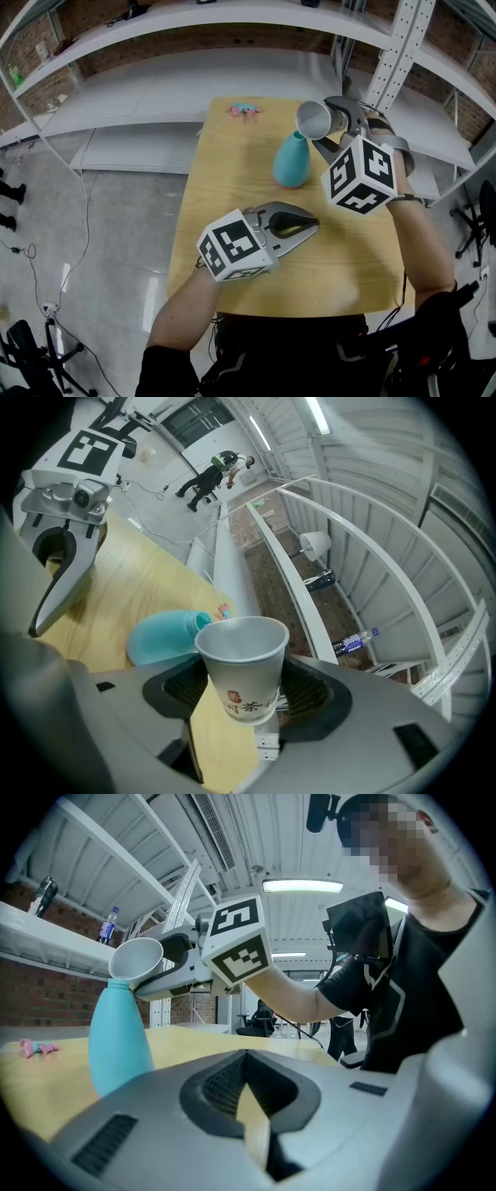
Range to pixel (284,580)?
About 1.200 m.
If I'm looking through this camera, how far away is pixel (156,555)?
0.234 m, roughly.
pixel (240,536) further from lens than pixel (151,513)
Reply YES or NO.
YES.
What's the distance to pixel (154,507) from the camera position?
I'd estimate 1.089 m.
